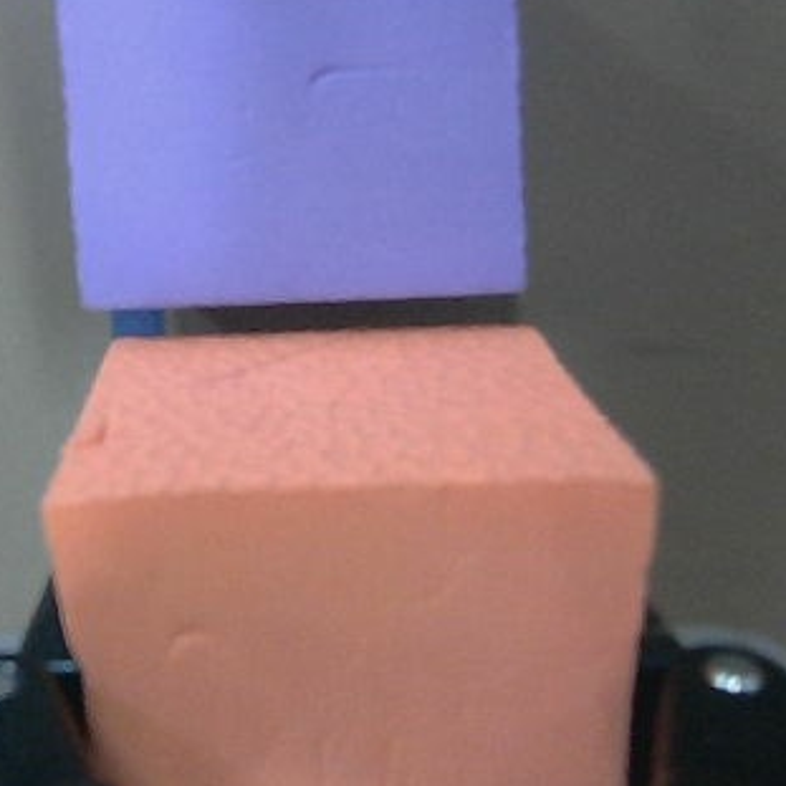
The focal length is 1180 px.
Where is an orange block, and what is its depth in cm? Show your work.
Pixel: (352, 554)
Opposite edges: (61, 610), (643, 610)
Span in pixels = 643 - 61 = 582 px
True span ≈ 5.5 cm
Depth = focal length · true span / span in pixels = 1180 · 5.5 / 582 = 11.2 cm
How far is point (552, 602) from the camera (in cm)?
11.2
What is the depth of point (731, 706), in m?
0.105
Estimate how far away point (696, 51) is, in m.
0.211
